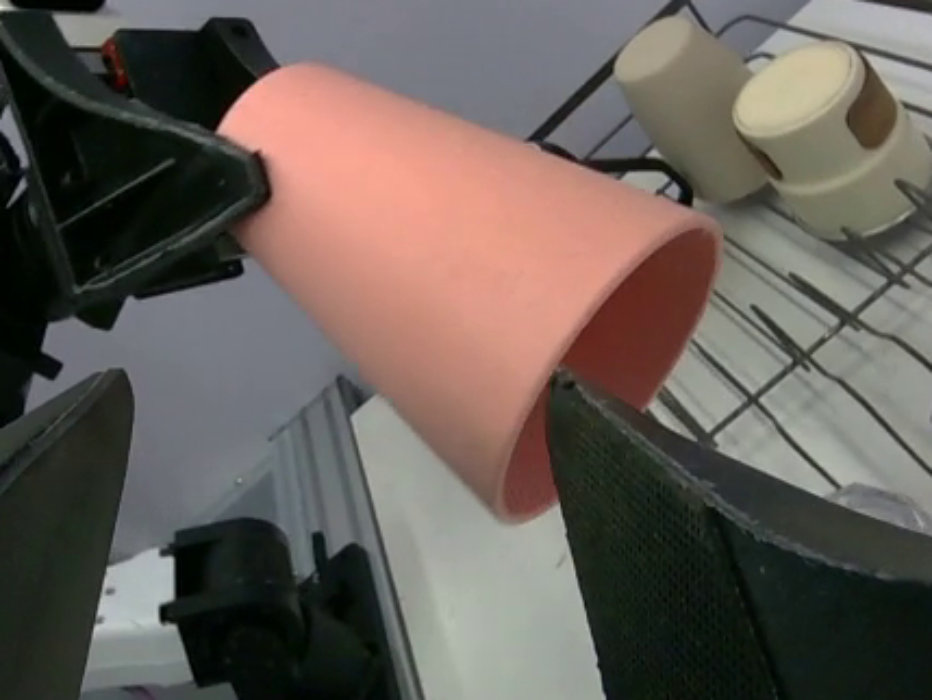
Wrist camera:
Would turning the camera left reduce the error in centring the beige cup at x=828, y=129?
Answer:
No
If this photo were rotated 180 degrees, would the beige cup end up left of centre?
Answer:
Yes
